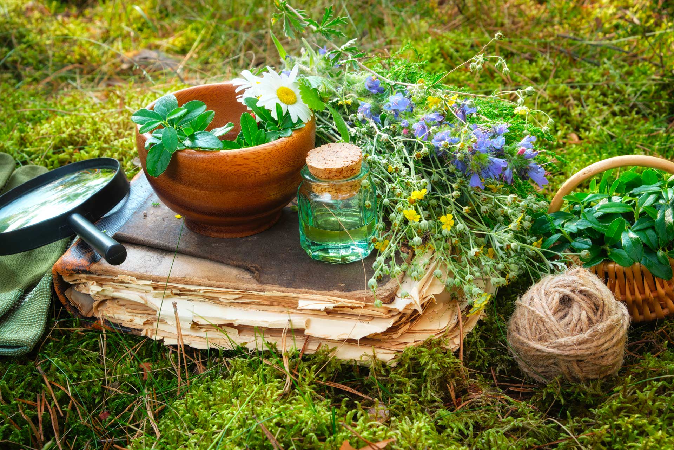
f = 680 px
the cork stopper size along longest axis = 37 mm
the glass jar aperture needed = 52 mm
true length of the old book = 299 mm
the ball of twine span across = 79 mm
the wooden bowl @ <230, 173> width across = 107 mm
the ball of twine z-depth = 432 mm
